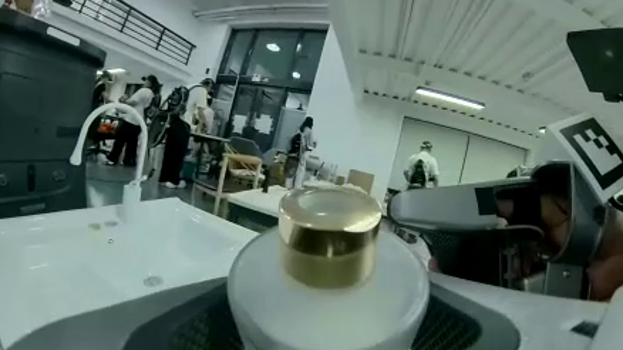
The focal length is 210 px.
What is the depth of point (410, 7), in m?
1.827
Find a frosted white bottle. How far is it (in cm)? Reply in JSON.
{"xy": [327, 296], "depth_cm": 7.1}
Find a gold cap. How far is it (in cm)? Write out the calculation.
Location: (327, 225)
Edges: (280, 237), (376, 237)
Size in pixels = 376 − 280 = 96 px
True size ≈ 3.3 cm
Depth = focal length × true size ÷ size in pixels = 210 × 3.3 ÷ 96 = 7.2 cm
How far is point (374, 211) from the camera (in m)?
0.075
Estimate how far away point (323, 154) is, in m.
4.986
